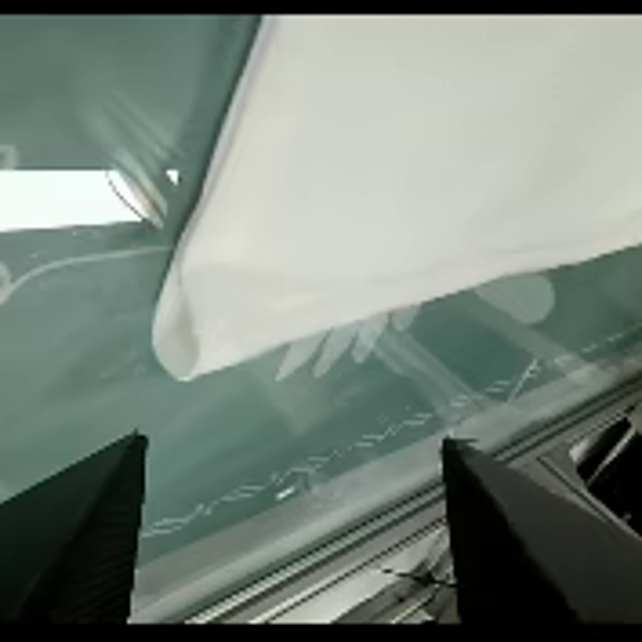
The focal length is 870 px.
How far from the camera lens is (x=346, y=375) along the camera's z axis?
1.011 ft

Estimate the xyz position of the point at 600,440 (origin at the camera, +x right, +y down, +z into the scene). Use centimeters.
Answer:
(22.8, 9.8, 71.3)

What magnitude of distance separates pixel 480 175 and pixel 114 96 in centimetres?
14.9

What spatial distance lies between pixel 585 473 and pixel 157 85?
67.4 cm

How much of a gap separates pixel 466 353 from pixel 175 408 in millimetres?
166

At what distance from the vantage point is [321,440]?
32.9 centimetres

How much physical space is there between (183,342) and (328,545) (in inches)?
8.44

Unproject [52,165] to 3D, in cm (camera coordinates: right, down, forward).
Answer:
(-5.1, -3.0, 16.4)

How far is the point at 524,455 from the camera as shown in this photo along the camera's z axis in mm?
538

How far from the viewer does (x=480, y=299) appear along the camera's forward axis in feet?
1.14

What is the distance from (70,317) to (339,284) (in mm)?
94

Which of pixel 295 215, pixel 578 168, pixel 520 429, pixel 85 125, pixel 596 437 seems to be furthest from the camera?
pixel 596 437

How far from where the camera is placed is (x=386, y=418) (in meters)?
0.36

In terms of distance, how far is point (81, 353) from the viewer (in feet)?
0.67

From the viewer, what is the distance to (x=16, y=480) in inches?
8.58

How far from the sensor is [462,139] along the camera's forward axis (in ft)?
0.86

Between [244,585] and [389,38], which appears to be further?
[244,585]

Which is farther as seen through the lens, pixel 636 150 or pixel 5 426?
pixel 636 150

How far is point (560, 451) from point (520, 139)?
1.131 ft

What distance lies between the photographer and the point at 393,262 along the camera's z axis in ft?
0.92

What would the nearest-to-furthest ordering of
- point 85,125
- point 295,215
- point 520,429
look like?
point 85,125
point 295,215
point 520,429

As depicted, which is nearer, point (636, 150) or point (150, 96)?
point (150, 96)

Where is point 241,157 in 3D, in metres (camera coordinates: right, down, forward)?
(-0.018, -0.037, 0.198)
